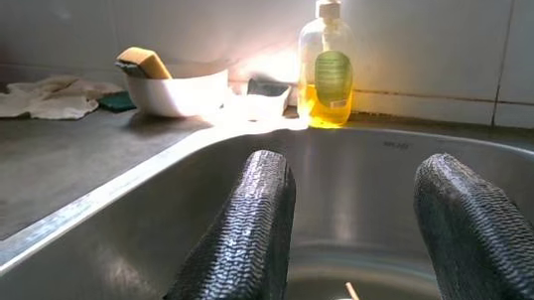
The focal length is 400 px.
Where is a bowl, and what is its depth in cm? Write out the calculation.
Location: (180, 96)
Opposite edges: (129, 91), (226, 91)
Apparent span = 226 − 129 = 97 px
Real span ≈ 12.2 cm
Distance = focal length × real span ÷ apparent span = 400 × 12.2 ÷ 97 = 50.3 cm
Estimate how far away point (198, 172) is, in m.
0.42
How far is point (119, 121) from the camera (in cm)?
51.6
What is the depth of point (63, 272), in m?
0.27
